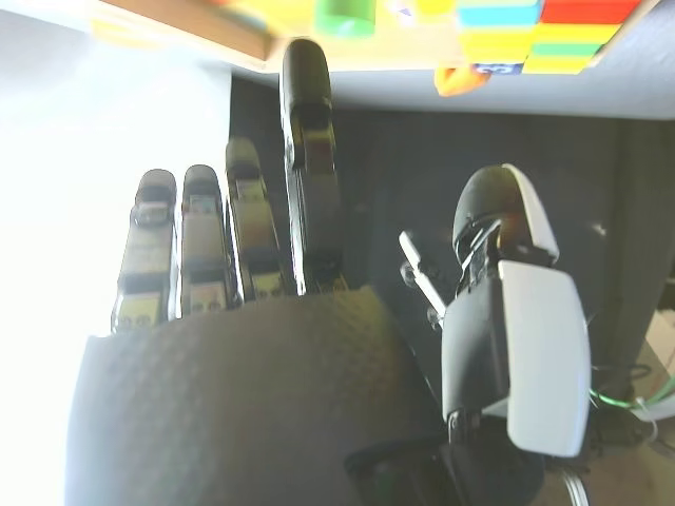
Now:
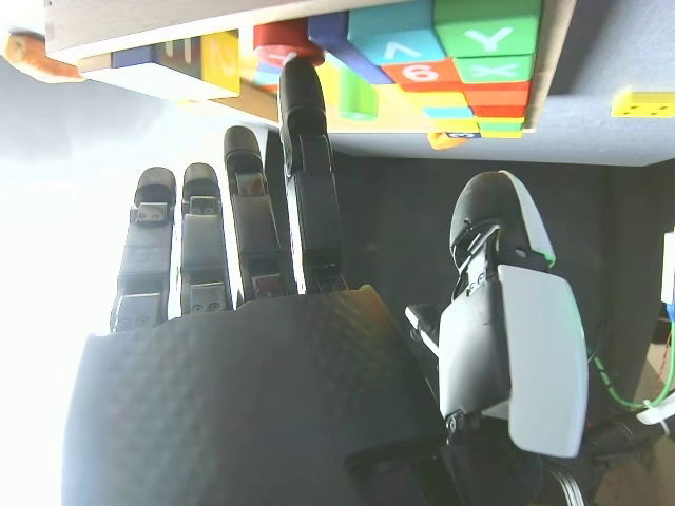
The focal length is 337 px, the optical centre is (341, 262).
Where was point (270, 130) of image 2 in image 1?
[235, 74]
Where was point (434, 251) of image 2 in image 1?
[430, 217]
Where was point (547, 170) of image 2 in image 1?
[558, 124]
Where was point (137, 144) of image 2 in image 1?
[58, 94]
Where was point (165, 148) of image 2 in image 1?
[97, 97]
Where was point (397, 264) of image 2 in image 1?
[389, 231]
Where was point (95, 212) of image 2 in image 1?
[11, 184]
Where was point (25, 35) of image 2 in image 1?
out of view
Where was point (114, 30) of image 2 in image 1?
out of view
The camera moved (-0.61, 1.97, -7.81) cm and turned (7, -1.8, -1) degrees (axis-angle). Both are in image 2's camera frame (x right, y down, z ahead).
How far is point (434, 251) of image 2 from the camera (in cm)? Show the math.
In image 1: (430, 217)
Lens distortion: small
With the camera's turn undone = (430, 217) rotated by (-7, 1.8, 1) degrees = (441, 260)
Disparity in y = 260 − 251 = 9 px, too small to triangulate
Depth ≈ 79.1 cm
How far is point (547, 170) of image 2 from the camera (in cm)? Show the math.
In image 1: (558, 124)
Lens distortion: too large to triangulate
Depth ≈ 79.1 cm
